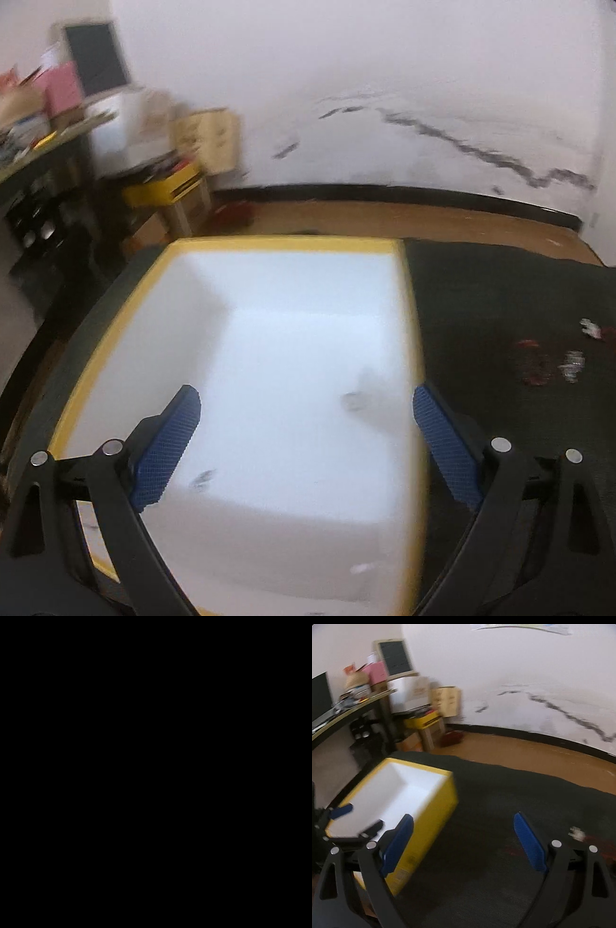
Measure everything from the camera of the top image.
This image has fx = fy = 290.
Question: Give me the range from the camera to the surface at 96,99.
Answer: approx. 33.4 in

Question: Give me the range from the camera to the surface at 290,392.
Answer: approx. 11.1 in

Question: Give me the range from the camera to the surface at 458,103.
Answer: approx. 42.1 in

Question: Give me the range from the camera to the surface at 303,539.
Answer: approx. 7.1 in

Question: Give me the range from the camera to the surface at 199,310.
Answer: approx. 14.3 in

Question: Give me the range from the camera to the surface at 395,92.
Answer: approx. 43.6 in

